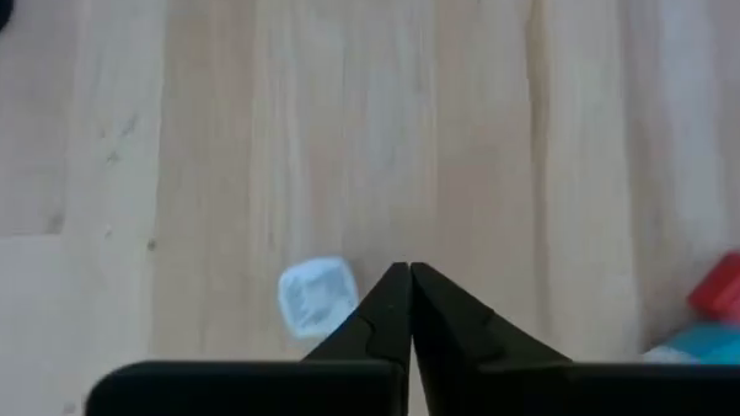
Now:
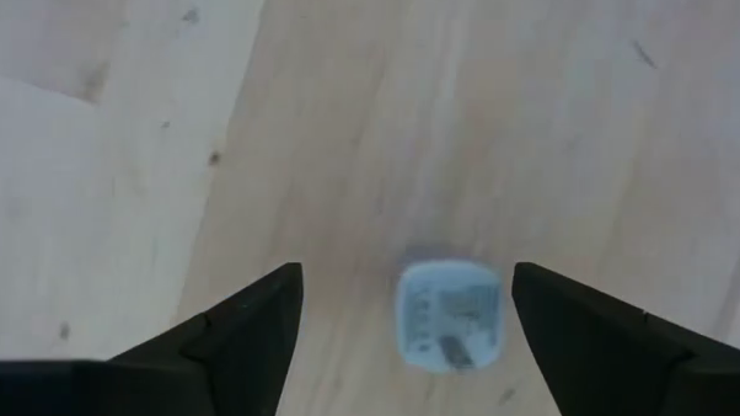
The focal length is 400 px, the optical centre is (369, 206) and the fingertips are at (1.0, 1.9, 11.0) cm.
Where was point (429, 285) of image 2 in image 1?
[297, 279]
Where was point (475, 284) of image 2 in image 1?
[327, 270]
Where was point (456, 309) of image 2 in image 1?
[319, 289]
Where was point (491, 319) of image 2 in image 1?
[344, 288]
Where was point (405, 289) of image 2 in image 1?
[282, 287]
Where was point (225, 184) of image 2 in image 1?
[163, 259]
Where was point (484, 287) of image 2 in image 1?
[334, 269]
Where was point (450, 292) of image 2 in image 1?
[312, 279]
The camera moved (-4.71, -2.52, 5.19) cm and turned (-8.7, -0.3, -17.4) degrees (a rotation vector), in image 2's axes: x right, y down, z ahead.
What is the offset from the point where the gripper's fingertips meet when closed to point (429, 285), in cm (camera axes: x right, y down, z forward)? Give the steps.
Same point in image 1: (297, 279)
Lens distortion: small
Corrected for the turn = (297, 279) rotated by (8.7, 0.3, 17.4) degrees = (291, 194)
Parallax in x = 291 - 429 = -138 px
Pixels from centre = 291 - 369 = -78 px
Depth = (focal length * move right - pixels from centre * move ahead) / parallax = (400 * (-4.71) - (-78) * 5.19) / (-138) = (-1884 - (-404.82)) / (-138) = -1479.18 / (-138) = 10.7 cm
Right of the camera = (x - centre x) * depth / focal length = (429 - 369) * 10.7 / 400 = 1.6 cm
Down from the camera = (y - centre y) * depth / focal length = (285 - 206) * 10.7 / 400 = 2.1 cm
From the fingertips = (right, down, depth) - fingertips = (1.6, 2.1, 10.7) - (1.0, 1.9, 11.0) = (0.6, 0.2, -0.3) cm
Would the fingertips close on that exact spot? yes
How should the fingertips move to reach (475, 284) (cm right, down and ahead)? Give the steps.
Same point in image 1: (327, 270)
Lens distortion: small
Corrected for the turn = (327, 270) rotated by (8.7, 0.3, 17.4) degrees = (322, 195)
Parallax in x = 322 - 475 = -153 px
Pixels from centre = 322 - 369 = -47 px
Depth = (focal length * move right - pixels from centre * move ahead) / parallax = (400 * (-4.71) - (-47) * 5.19) / (-153) = (-1884 - (-243.93)) / (-153) = -1640.07 / (-153) = 10.7 cm
Right of the camera = (x - centre x) * depth / focal length = (475 - 369) * 10.7 / 400 = 2.8 cm
Down from the camera = (y - centre y) * depth / focal length = (284 - 206) * 10.7 / 400 = 2.1 cm
From the fingertips = (right, down, depth) - fingertips = (2.8, 2.1, 10.7) - (1.0, 1.9, 11.0) = (1.8, 0.2, -0.3) cm
Would the fingertips close on that exact spot? yes
